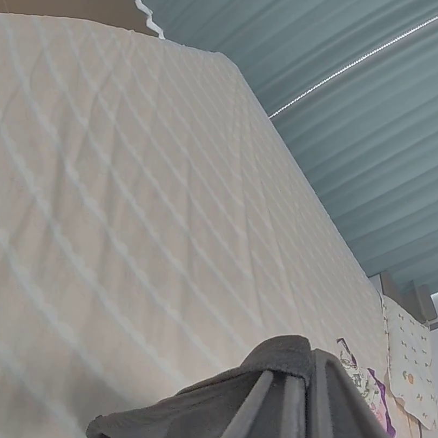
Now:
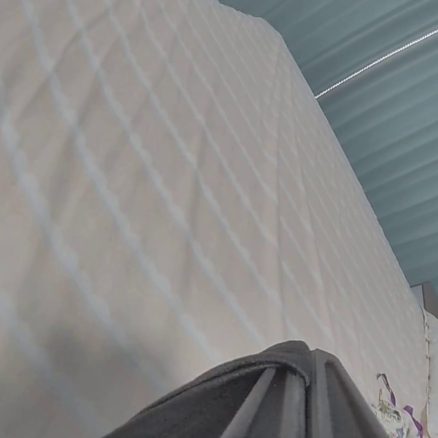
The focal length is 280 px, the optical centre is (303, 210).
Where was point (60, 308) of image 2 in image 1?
[120, 278]
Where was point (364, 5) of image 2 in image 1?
[309, 32]
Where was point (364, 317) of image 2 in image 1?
[322, 295]
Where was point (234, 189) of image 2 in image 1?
[213, 201]
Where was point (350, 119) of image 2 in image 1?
[301, 133]
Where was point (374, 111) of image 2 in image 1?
[322, 125]
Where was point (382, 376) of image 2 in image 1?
[341, 340]
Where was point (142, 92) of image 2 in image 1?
[145, 136]
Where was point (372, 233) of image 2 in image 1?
[326, 229]
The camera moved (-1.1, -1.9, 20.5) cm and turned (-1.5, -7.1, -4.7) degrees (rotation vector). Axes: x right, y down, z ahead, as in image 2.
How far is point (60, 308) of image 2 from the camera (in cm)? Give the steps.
In image 1: (120, 278)
Lens distortion: too large to triangulate
Depth by eye ≈ 19.9 cm
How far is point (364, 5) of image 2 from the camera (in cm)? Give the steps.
In image 1: (309, 32)
Lens distortion: too large to triangulate
Depth by eye ≈ 118.1 cm
